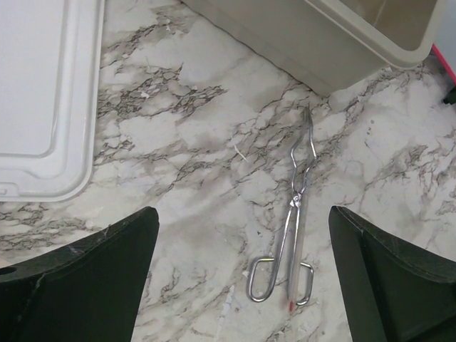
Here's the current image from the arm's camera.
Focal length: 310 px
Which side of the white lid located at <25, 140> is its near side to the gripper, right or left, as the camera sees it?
Right
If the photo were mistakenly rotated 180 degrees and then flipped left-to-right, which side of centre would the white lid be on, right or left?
Left
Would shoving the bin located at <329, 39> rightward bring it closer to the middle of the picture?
No
